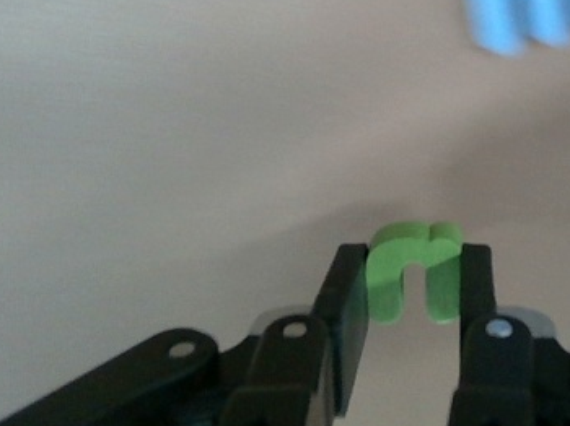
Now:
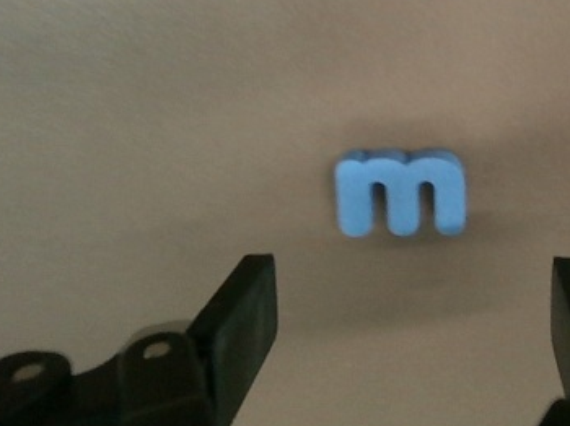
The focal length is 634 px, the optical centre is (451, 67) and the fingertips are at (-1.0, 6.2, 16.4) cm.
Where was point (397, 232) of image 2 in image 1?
[546, 41]
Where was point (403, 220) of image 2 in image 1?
[550, 26]
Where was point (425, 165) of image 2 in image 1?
out of view
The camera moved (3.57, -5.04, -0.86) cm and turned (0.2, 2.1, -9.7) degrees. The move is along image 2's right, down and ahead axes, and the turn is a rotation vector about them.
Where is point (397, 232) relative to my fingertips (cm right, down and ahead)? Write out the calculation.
Match in image 1: (546, 41)
Lens distortion: small
Without the rotation = (546, 41) rotated by (-0.2, -2.1, 9.7) degrees = (525, 58)
Parallax in y = 58 - 232 = -174 px
Pixels from centre = 58 - 67 = -9 px
Depth = (focal length × move down - pixels from centre × move ahead) / parallax = (634 × (-5.04) - (-9) × (-0.86)) / (-174) = (-3195.36 - 7.74) / (-174) = -3203.1 / (-174) = 18.4 cm
Right of the camera = (x - centre x) × depth / focal length = (397 - 451) × 18.4 / 634 = -1.6 cm
Down from the camera = (y - centre y) × depth / focal length = (232 - 67) × 18.4 / 634 = 4.8 cm
Offset = (right, down, depth) - fingertips = (-1.6, 4.8, 18.4) - (-1.0, 6.2, 16.4) = (-0.6, -1.4, 2.0) cm
Between the fingers? no
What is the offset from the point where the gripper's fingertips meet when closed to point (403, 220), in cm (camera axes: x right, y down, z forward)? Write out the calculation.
Match in image 1: (550, 26)
Lens distortion: small
Without the rotation = (550, 26) rotated by (-0.2, -2.1, 9.7) degrees = (532, 44)
Parallax in y = 44 - 220 = -176 px
Pixels from centre = 44 - 67 = -23 px
Depth = (focal length × move down - pixels from centre × move ahead) / parallax = (634 × (-5.04) - (-23) × (-0.86)) / (-176) = (-3195.36 - 19.78) / (-176) = -3215.14 / (-176) = 18.3 cm
Right of the camera = (x - centre x) × depth / focal length = (403 - 451) × 18.3 / 634 = -1.4 cm
Down from the camera = (y - centre y) × depth / focal length = (220 - 67) × 18.3 / 634 = 4.4 cm
Offset = (right, down, depth) - fingertips = (-1.4, 4.4, 18.3) - (-1.0, 6.2, 16.4) = (-0.4, -1.8, 1.9) cm
Between the fingers? no
